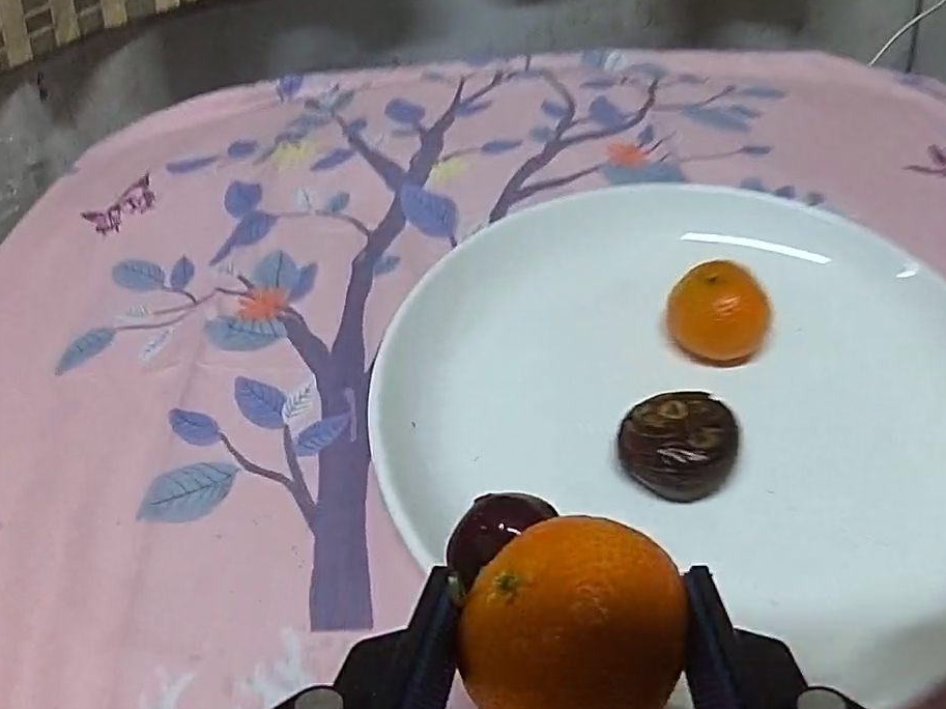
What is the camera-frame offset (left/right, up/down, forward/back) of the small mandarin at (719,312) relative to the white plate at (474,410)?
right 94 mm; up 38 mm; forward 2 mm
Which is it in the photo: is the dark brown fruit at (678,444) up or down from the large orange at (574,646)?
up
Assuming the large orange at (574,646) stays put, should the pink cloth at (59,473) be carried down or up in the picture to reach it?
down
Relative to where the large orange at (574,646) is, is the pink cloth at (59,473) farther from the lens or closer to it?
farther
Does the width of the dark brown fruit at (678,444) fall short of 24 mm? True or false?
false
